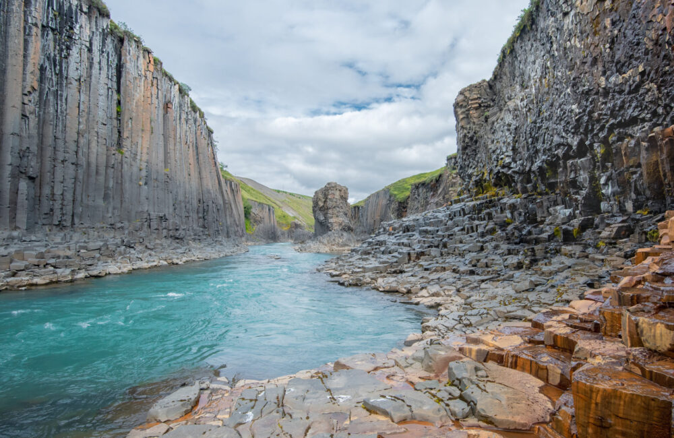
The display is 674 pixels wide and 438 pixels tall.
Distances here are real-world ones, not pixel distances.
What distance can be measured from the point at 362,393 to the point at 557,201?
632 inches

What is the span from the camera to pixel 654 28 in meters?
10.1

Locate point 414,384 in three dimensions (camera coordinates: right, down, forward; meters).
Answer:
(1.16, 2.47, 4.89)

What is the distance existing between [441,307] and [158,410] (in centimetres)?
943

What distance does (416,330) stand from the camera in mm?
10008

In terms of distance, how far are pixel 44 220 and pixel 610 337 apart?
27396mm

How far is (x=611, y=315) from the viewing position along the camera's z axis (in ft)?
14.6

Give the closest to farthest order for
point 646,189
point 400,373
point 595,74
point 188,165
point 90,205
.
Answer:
point 400,373 → point 646,189 → point 595,74 → point 90,205 → point 188,165

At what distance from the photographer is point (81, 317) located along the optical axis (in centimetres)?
1177

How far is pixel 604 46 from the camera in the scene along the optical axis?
1233cm

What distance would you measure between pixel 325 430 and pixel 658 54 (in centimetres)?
1398

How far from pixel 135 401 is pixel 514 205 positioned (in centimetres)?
1942

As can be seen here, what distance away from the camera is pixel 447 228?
74.9 ft

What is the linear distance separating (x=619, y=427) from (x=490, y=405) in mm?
1251

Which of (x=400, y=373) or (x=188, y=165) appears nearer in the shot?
(x=400, y=373)

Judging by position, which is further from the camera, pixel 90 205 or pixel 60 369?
pixel 90 205

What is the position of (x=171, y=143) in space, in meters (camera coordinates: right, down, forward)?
(-17.45, -7.93, 34.59)

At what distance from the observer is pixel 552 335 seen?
15.9 feet

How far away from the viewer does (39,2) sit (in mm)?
21156

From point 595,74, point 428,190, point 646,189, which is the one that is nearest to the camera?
point 646,189

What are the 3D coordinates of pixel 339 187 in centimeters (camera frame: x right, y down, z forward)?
(47, -630, 6594)

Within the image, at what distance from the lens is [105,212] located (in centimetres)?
2511

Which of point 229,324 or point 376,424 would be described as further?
point 229,324
